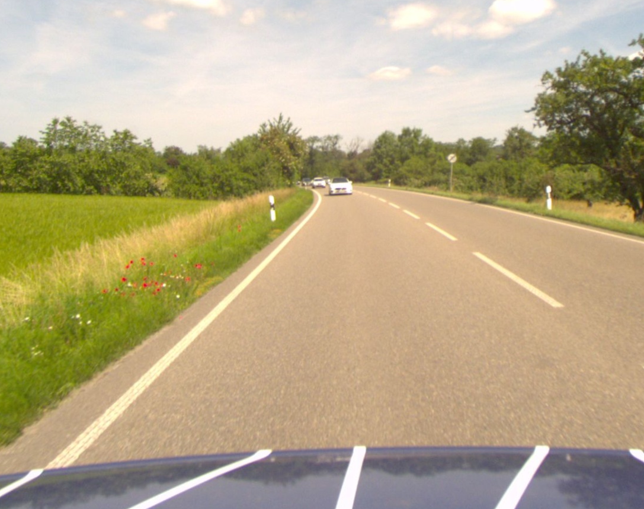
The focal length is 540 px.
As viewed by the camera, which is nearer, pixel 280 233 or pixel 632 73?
pixel 280 233

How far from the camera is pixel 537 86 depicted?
23.3 metres

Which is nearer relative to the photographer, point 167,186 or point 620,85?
point 620,85

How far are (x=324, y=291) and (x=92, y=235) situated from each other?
13952mm

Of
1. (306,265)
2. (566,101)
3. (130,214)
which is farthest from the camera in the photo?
(130,214)

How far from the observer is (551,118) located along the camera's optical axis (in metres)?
21.5

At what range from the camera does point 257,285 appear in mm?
8588

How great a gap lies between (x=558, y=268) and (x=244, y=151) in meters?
47.6

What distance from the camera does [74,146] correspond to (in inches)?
1756

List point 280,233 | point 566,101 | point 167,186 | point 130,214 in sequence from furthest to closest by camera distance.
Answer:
point 167,186 > point 130,214 > point 566,101 > point 280,233

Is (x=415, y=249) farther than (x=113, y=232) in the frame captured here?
No

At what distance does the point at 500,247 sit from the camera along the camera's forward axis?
11.1 metres

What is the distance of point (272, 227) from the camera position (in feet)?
53.3

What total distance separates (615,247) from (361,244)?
5463mm

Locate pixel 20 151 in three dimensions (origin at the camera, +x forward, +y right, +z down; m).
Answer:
(43.01, -23.08, -8.18)

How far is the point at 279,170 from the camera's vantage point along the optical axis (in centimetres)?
5497

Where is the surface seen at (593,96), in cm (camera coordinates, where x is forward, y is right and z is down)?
(1982, 1078, -619)

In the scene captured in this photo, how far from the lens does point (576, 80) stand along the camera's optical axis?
21.0 metres

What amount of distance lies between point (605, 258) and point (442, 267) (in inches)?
121

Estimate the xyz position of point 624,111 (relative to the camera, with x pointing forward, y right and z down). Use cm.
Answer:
(2121, 1286, -598)

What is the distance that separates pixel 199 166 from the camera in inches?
1996

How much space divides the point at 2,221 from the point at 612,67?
983 inches

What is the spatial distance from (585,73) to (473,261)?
17.5m
